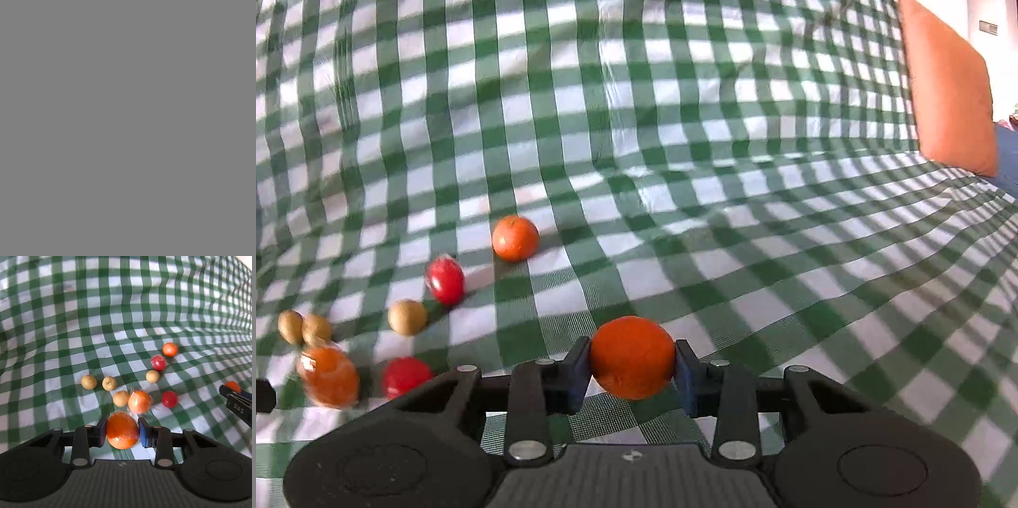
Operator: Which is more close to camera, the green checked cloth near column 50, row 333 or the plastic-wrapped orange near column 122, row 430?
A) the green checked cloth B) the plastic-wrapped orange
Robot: B)
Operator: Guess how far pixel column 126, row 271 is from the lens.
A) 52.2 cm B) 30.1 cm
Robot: B)
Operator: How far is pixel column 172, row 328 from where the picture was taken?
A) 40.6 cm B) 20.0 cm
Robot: A)
